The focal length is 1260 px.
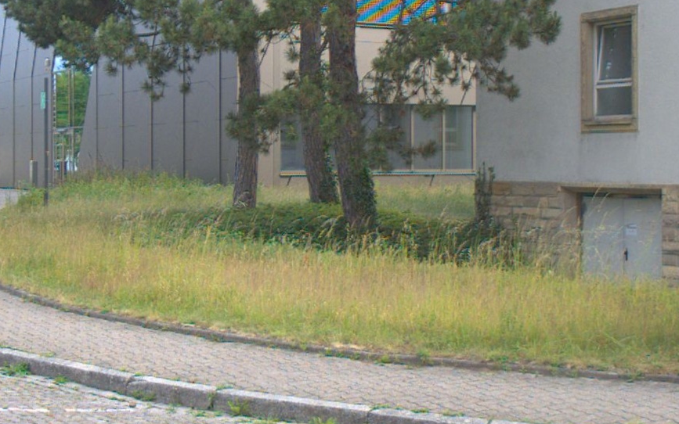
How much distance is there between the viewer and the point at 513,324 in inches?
405

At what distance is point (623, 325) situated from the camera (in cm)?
1025

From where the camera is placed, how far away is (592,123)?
25383mm

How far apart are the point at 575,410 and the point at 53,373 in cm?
414

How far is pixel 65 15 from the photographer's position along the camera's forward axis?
74.1 ft

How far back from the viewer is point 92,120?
49.4m

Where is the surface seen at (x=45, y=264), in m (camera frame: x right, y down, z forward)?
(-3.58, 0.61, 15.24)

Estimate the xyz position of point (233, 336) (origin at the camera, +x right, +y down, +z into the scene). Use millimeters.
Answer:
(-927, 1041, 11057)

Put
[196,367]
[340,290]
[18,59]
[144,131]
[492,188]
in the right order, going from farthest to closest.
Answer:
[18,59], [144,131], [492,188], [340,290], [196,367]

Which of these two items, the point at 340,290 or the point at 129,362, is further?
the point at 340,290

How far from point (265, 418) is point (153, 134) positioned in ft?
119

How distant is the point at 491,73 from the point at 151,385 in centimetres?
1448

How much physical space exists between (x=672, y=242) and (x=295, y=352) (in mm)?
14668

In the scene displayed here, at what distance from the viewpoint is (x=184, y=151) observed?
4197cm

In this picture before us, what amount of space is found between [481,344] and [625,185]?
15.3m

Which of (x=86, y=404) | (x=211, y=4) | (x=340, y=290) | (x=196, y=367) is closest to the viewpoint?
(x=86, y=404)

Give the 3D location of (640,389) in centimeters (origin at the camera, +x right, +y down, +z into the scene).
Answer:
(206, 117, 898)

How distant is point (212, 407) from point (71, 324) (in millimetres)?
3287

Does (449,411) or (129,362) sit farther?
(129,362)

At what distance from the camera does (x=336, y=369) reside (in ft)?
32.0

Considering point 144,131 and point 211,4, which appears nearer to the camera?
point 211,4

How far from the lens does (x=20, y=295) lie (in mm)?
13988

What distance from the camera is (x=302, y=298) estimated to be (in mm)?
11738
